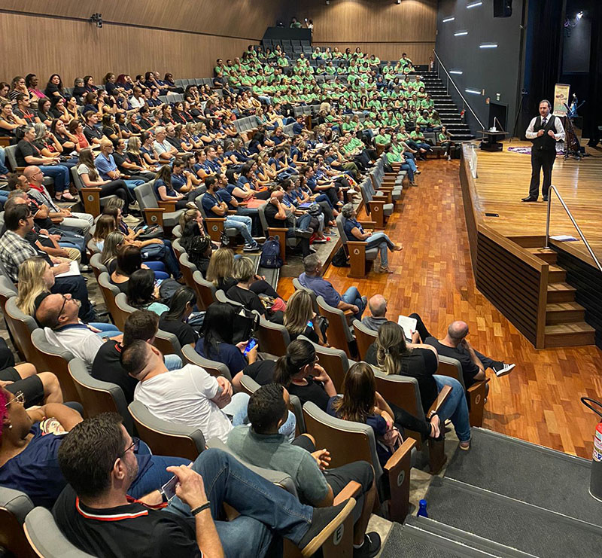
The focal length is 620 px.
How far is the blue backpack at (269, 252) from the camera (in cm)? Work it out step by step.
Edges: (271, 237), (271, 268)
Actual span ≈ 28.2 cm
Span in pixels = 268 - 237 = 31 px
Distance from the camera = focal length * actual span / span in pixels = 620 * 28.2 / 31 = 564.0 cm
